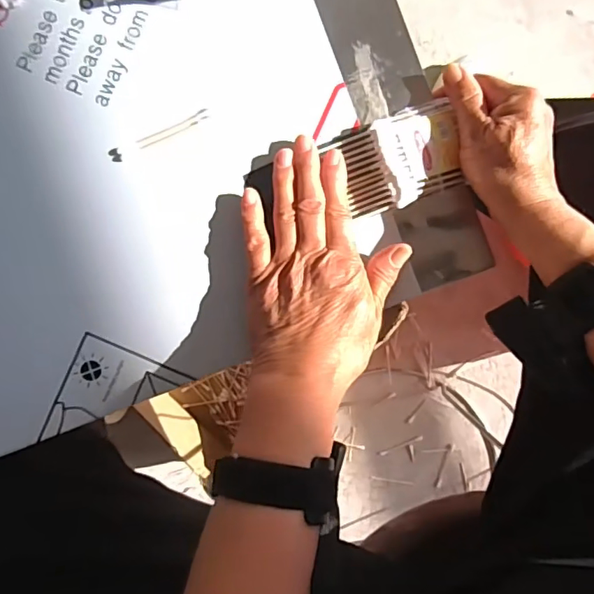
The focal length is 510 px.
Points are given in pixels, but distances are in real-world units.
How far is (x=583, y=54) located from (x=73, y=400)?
896 mm

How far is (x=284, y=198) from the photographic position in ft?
1.126

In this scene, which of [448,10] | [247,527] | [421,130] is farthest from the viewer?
[448,10]

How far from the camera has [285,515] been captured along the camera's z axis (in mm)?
279

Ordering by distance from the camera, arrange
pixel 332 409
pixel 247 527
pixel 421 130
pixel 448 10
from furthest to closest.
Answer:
pixel 448 10
pixel 421 130
pixel 332 409
pixel 247 527

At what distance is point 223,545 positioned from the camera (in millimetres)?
276

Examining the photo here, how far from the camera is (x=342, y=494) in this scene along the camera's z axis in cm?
83.1

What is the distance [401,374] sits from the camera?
828 millimetres

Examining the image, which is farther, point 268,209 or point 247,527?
point 268,209

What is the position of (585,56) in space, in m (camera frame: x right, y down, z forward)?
(0.473, -0.394, 0.799)

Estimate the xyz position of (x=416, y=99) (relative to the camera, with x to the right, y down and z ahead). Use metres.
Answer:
(0.085, -0.142, 0.354)

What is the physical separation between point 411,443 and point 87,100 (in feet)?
2.278

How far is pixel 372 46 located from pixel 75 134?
21.6 cm

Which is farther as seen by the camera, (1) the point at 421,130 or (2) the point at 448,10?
(2) the point at 448,10

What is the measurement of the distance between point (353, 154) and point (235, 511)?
9.30 inches

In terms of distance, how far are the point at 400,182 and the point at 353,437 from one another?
1.869 ft

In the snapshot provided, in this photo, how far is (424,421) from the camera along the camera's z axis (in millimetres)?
830

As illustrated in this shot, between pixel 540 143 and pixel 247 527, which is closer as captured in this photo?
pixel 247 527

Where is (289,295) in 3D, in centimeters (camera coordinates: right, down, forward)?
(-0.4, -0.2, 33.1)

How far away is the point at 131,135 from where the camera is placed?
0.350m

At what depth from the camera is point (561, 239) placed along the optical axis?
299 millimetres

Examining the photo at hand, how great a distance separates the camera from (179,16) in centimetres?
34.6

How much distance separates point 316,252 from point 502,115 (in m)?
0.152
